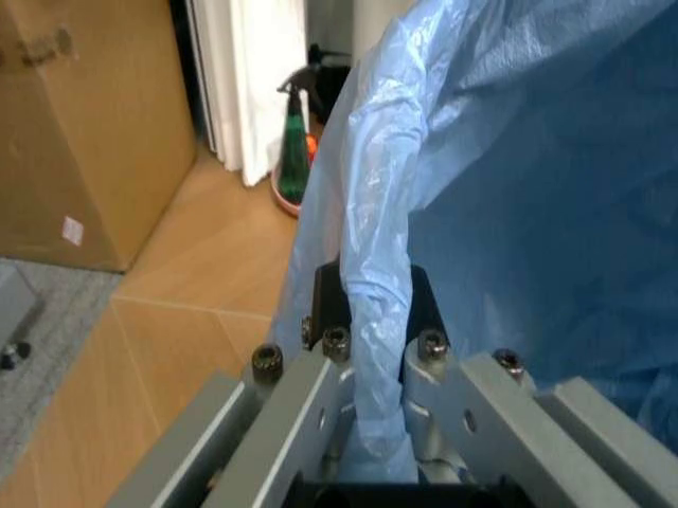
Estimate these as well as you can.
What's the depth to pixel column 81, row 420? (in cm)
48.5 centimeters
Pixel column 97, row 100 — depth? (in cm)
54.7 centimeters
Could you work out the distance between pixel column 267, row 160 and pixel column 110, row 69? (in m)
0.330 meters
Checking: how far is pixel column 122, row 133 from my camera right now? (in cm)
60.4 centimeters
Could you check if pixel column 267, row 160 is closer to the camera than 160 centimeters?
yep
